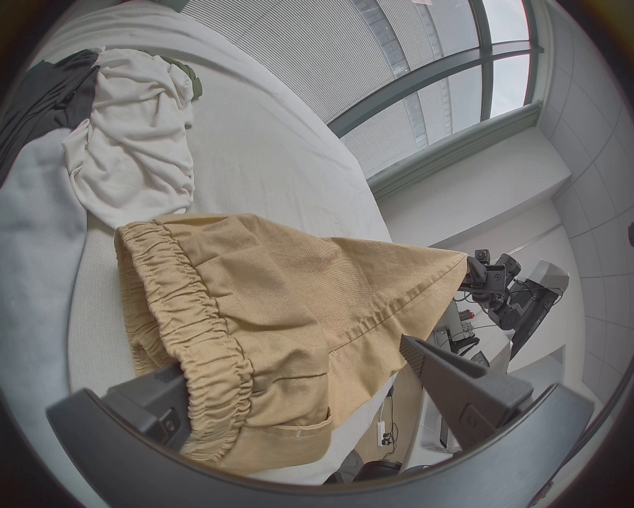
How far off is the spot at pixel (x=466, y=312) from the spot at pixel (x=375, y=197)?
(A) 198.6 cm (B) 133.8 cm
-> A
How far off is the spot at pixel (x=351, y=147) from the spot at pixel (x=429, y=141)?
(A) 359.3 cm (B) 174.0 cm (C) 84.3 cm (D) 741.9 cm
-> C
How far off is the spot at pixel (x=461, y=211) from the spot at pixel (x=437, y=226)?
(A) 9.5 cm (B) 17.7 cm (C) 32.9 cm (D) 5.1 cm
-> C
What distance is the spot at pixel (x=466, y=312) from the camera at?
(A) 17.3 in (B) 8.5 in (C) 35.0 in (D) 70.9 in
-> D
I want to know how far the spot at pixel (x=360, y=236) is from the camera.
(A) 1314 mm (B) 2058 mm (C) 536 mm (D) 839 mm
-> C
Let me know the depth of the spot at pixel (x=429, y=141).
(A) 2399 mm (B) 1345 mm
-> B
